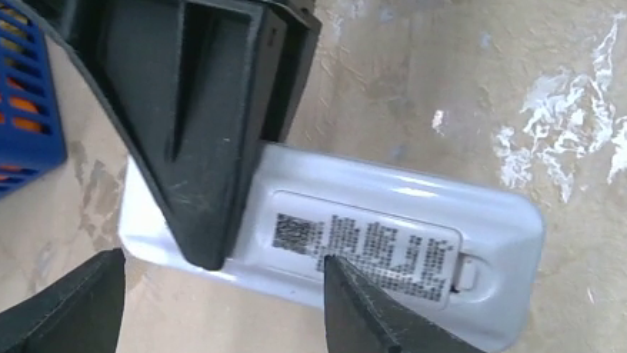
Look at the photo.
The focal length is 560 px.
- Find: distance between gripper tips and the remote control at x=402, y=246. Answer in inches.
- 2.0 in
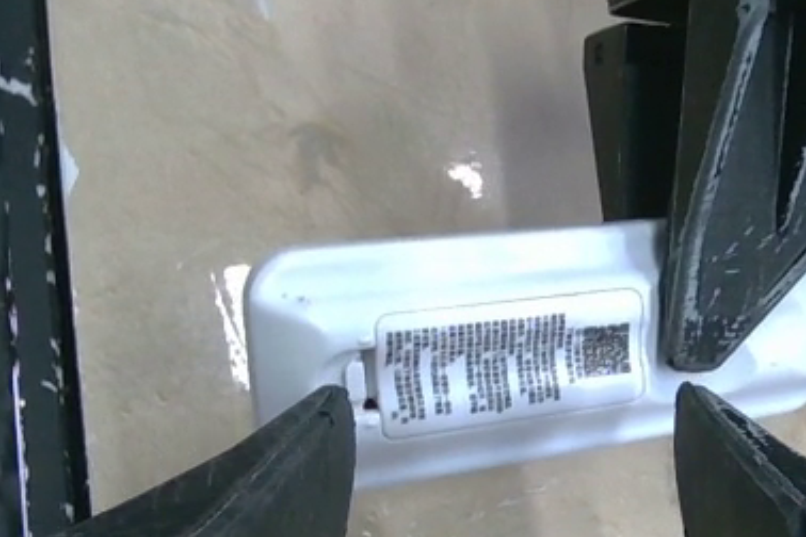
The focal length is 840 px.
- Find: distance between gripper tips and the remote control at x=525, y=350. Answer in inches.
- 0.7 in
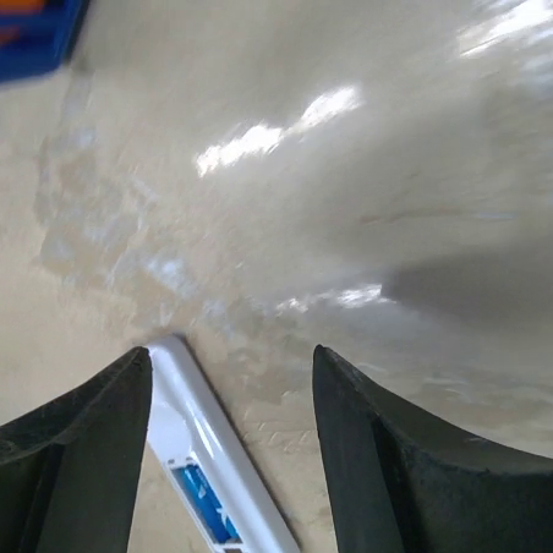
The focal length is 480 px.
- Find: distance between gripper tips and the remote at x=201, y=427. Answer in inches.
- 3.2 in
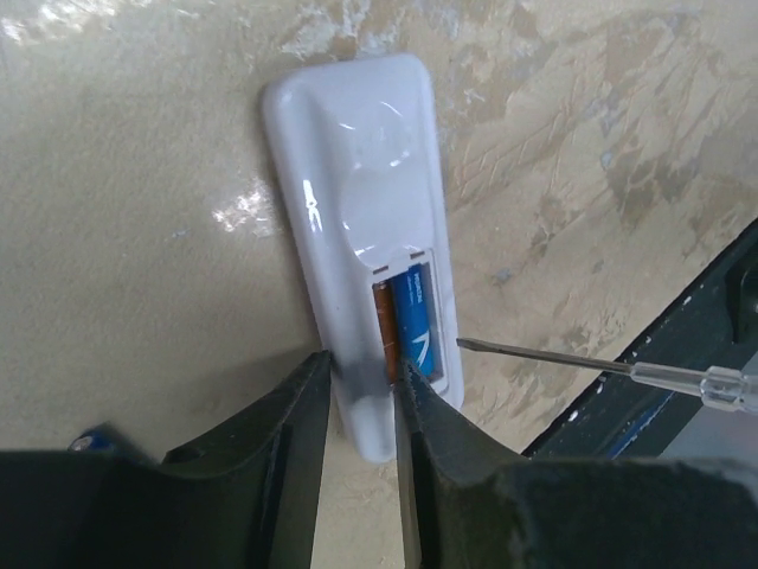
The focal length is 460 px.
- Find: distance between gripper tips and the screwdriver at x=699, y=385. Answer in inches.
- 3.6 in
